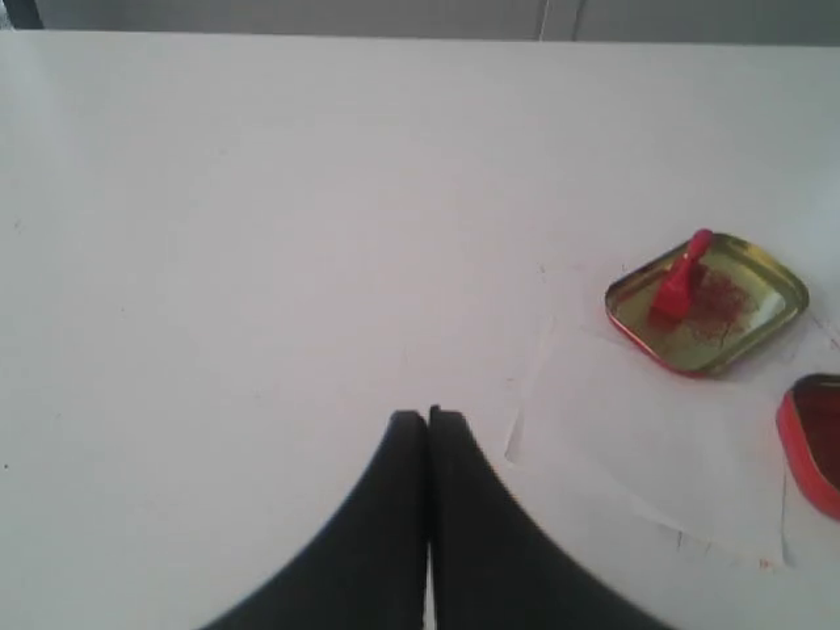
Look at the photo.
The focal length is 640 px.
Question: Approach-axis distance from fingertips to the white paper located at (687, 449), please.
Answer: roughly 19.8 centimetres

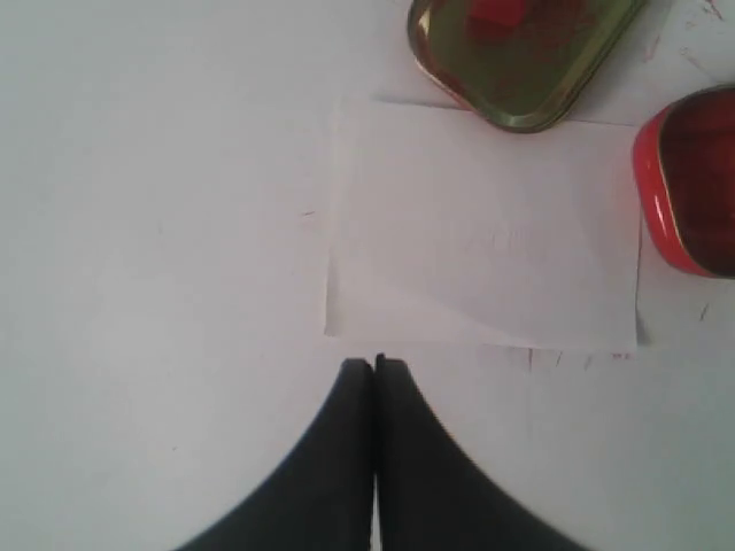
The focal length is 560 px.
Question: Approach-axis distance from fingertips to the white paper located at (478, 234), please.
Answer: roughly 14.2 centimetres

